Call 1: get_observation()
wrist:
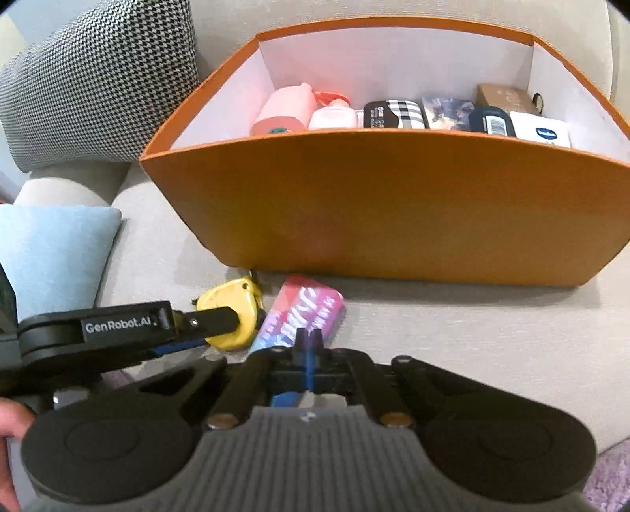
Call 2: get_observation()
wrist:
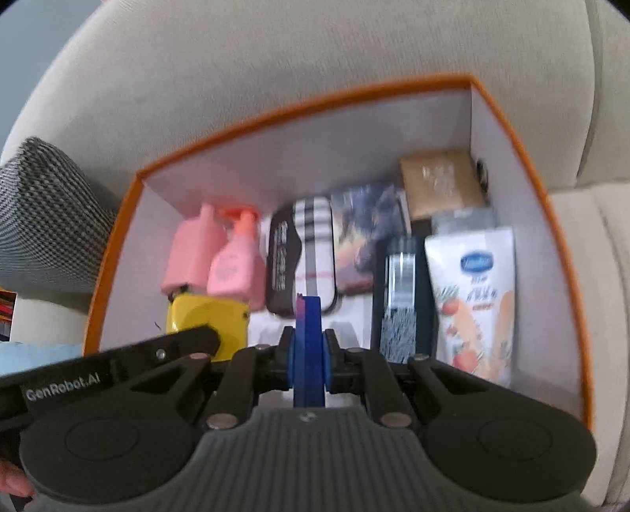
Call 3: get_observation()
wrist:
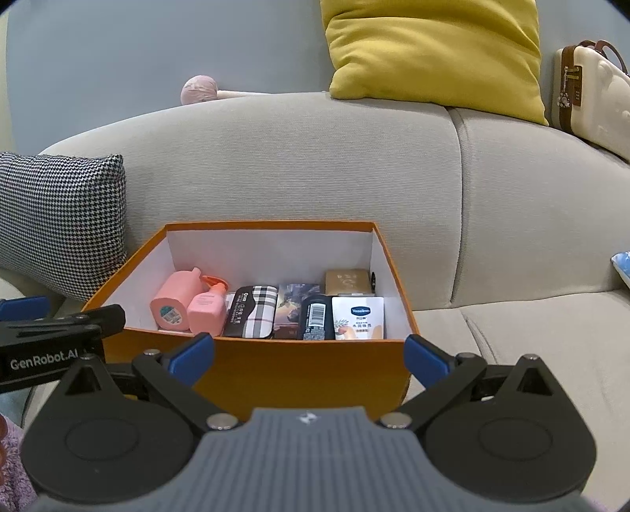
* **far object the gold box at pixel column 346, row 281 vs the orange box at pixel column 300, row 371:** The gold box
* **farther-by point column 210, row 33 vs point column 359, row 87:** 0.061 m
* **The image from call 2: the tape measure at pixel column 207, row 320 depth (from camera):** 0.167 m
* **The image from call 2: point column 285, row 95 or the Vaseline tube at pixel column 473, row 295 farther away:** Point column 285, row 95
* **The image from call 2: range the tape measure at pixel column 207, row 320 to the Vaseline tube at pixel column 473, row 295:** 0.151 m
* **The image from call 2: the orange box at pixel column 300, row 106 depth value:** 0.184 m
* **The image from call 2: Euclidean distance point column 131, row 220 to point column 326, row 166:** 0.167 m
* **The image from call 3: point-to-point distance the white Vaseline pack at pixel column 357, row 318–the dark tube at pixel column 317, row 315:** 0.042 m
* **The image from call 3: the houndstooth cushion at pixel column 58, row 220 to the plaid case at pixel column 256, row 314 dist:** 0.314 m
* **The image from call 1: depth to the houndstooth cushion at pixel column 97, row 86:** 0.223 m
